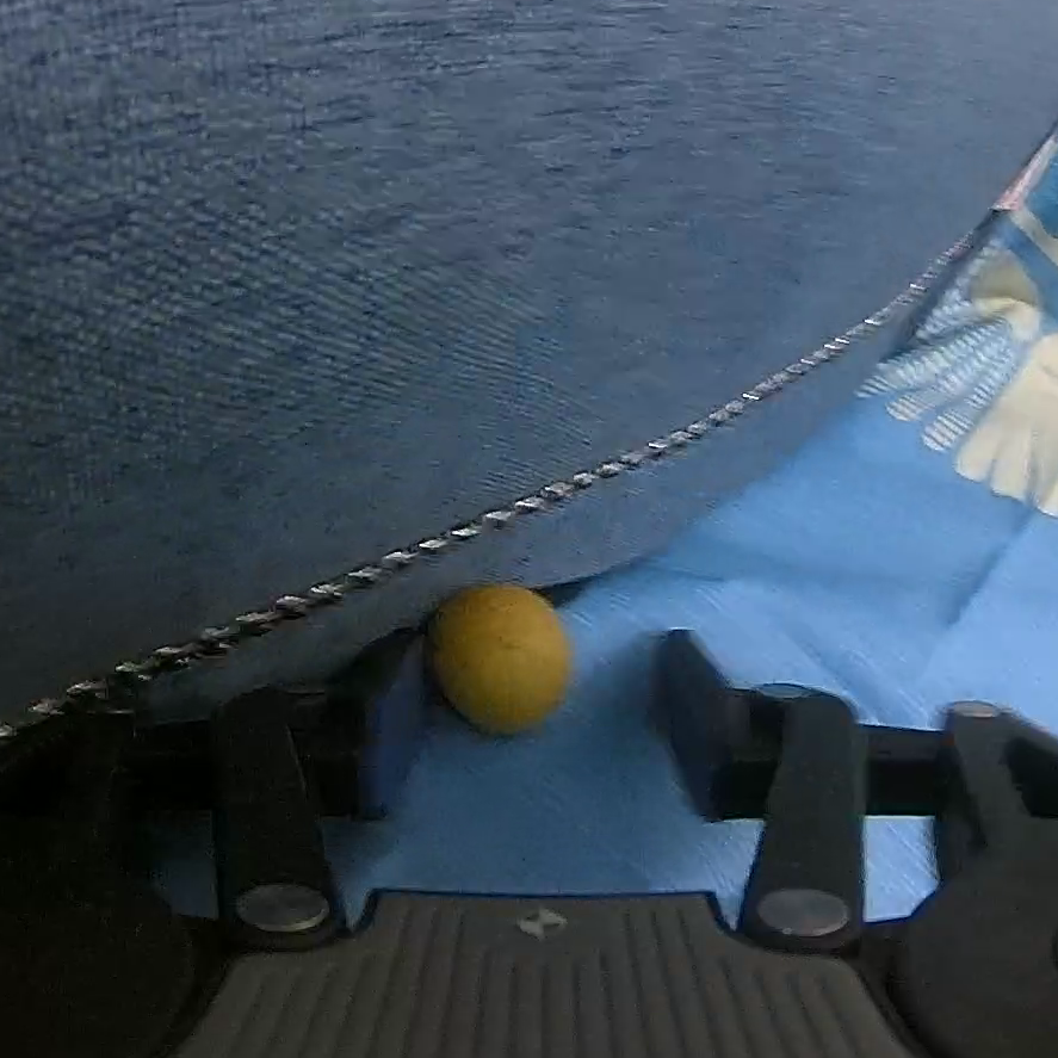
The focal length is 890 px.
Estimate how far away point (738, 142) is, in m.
0.108
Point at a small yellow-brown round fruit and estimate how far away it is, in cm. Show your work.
Location: (496, 642)
Opposite edges: (440, 688), (562, 627)
Size in pixels = √((562 - 440)² + (688 - 627)²) = 136 px
Actual size ≈ 2.3 cm
Depth = focal length × actual size / size in pixels = 890 × 2.3 / 136 = 15.1 cm
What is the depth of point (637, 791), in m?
0.153
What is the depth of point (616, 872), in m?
0.141
